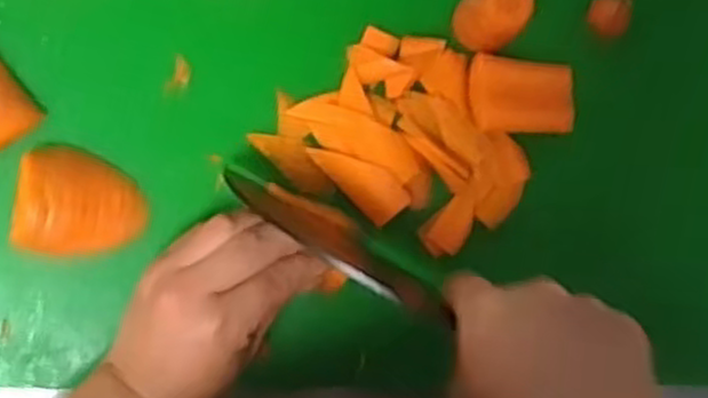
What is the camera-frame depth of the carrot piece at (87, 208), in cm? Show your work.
Opposite edges: (11, 212), (148, 212)
Physical size across the line of sight ≈ 7.1 cm
Size in the image = 148 - 11 = 137 px
Focal length ≈ 880 px
Distance from the camera = focal length × physical size / size in the image = 880 × 7.1 / 137 = 45.6 cm
